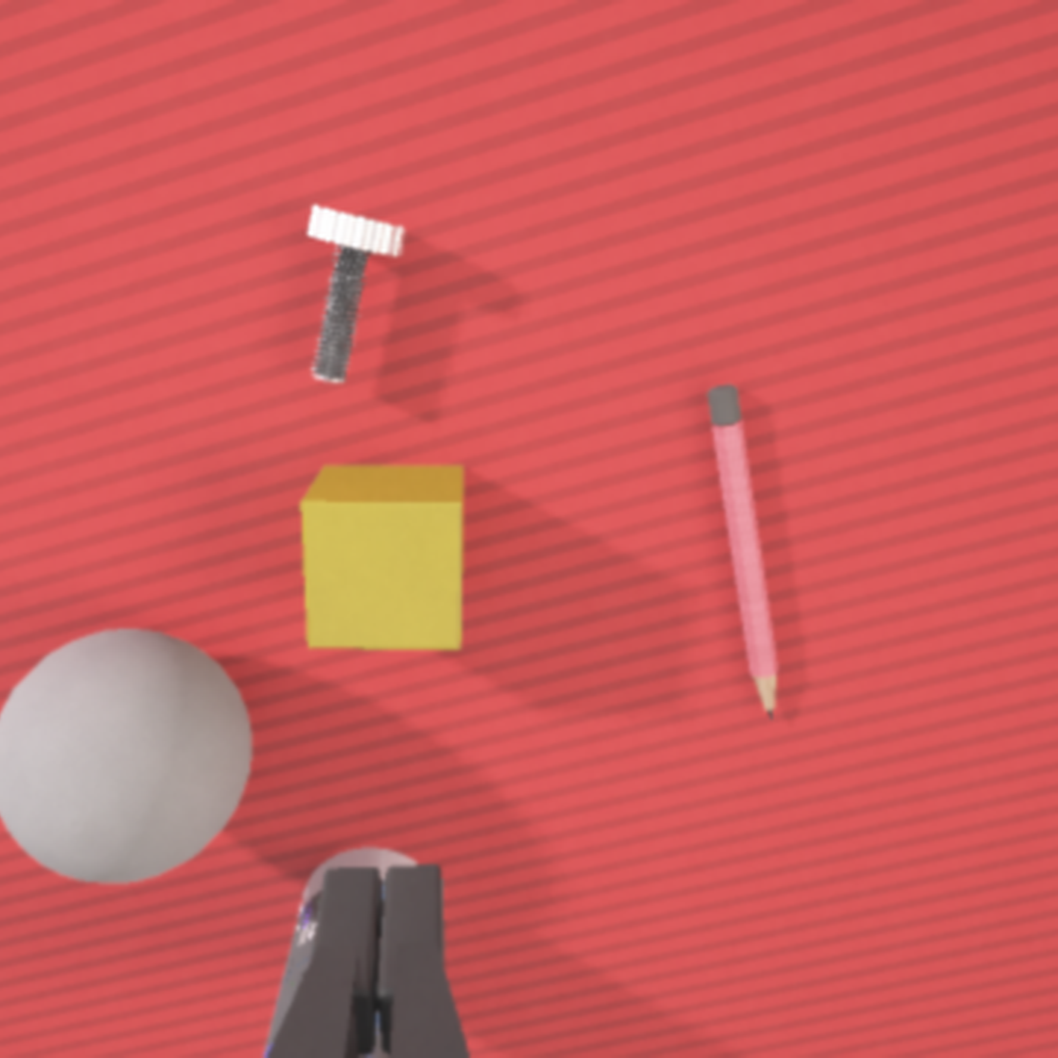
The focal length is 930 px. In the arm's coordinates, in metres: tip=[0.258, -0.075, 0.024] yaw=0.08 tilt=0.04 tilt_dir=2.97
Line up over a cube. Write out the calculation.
Cube: pixel (383, 556)
Where the gripper would land: (422, 612)
Error right in the image ≈ -0.010 m
Error up in the image ≈ 0.015 m
Image right, in the arm's axes = (cos(yaw), sin(yaw)) = (cos(0.08), sin(0.08)) = (0.997, 0.080)
Image up, in the arm's axes = (-sin(yaw), cos(yaw)) = (-0.080, 0.997)
Move = error right * image right + error up * image up = -0.010 * (0.997, 0.080) + 0.015 * (-0.080, 0.997) = (-0.011, 0.014) m
Target = tip + move = (0.258, -0.075) + (-0.011, 0.014) = (0.247, -0.061) m
Length of the move = sqrt((-0.011)^2 + 0.014^2) = 0.018 m
Lined up already (within 0.02 m)? 0.018 < 0.02, so yes
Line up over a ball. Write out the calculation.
Ball: pixel (121, 756)
Where the gripper would land: (422, 612)
Error right in the image ≈ -0.074 m
Error up in the image ≈ -0.028 m
Image right, in the arm's axes = (cos(yaw), sin(yaw)) = (cos(0.08), sin(0.08)) = (0.997, 0.080)
Image up, in the arm's axes = (-sin(yaw), cos(yaw)) = (-0.080, 0.997)
Move = error right * image right + error up * image up = -0.074 * (0.997, 0.080) + (-0.028) * (-0.080, 0.997) = (-0.072, -0.034) m
Target = tip + move = (0.258, -0.075) + (-0.072, -0.034) = (0.186, -0.109) m
Length of the move = sqrt((-0.072)^2 + (-0.034)^2) = 0.080 m
Lined up already (within 0.02 m)? 0.080 >= 0.02, so no
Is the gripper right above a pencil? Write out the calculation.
Pencil: pixel (745, 539)
Where the gripper would land: (422, 612)
Error right in the image ≈ 0.091 m
Error up in the image ≈ 0.007 m
Image right, in the arm's axes = (cos(yaw), sin(yaw)) = (cos(0.08), sin(0.08)) = (0.997, 0.080)
Image up, in the arm's axes = (-sin(yaw), cos(yaw)) = (-0.080, 0.997)
Move = error right * image right + error up * image up = 0.091 * (0.997, 0.080) + 0.007 * (-0.080, 0.997) = (0.090, 0.014) m
Target = tip + move = (0.258, -0.075) + (0.090, 0.014) = (0.348, -0.061) m
Length of the move = sqrt(0.090^2 + 0.014^2) = 0.091 m
Lined up (within 0.02 m)? 0.091 >= 0.02, so no
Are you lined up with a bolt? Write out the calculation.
Bolt: pixel (348, 283)
Where the gripper would land: (422, 612)
Error right in the image ≈ -0.018 m
Error up in the image ≈ 0.082 m
Image right, in the arm's axes = (cos(yaw), sin(yaw)) = (cos(0.08), sin(0.08)) = (0.997, 0.080)
Image up, in the arm's axes = (-sin(yaw), cos(yaw)) = (-0.080, 0.997)
Move = error right * image right + error up * image up = -0.018 * (0.997, 0.080) + 0.082 * (-0.080, 0.997) = (-0.025, 0.080) m
Target = tip + move = (0.258, -0.075) + (-0.025, 0.080) = (0.233, 0.005) m
Length of the move = sqrt((-0.025)^2 + 0.080^2) = 0.084 m
Lined up (within 0.02 m)? 0.084 >= 0.02, so no
